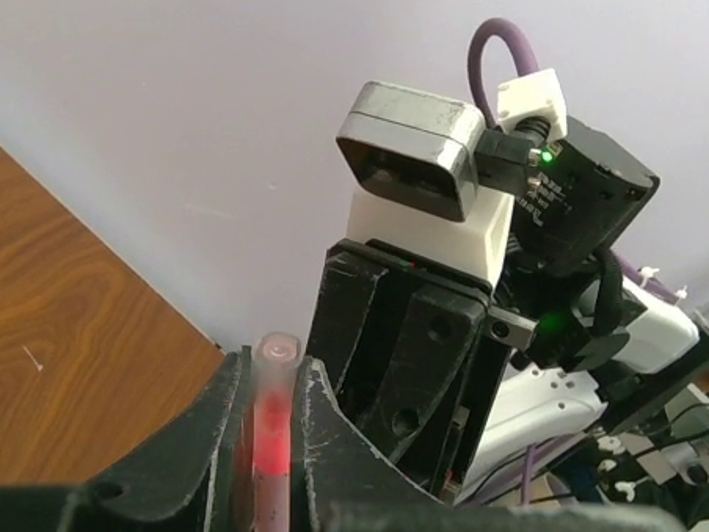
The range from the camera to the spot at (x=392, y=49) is 0.655 m.
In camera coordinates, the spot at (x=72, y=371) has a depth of 0.489 m.
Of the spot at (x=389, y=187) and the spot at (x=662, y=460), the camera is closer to the spot at (x=389, y=187).
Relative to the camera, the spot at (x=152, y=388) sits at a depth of 0.560 m.
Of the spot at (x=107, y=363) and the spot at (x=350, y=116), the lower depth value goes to the spot at (x=350, y=116).
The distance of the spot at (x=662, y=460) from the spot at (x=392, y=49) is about 0.639 m.
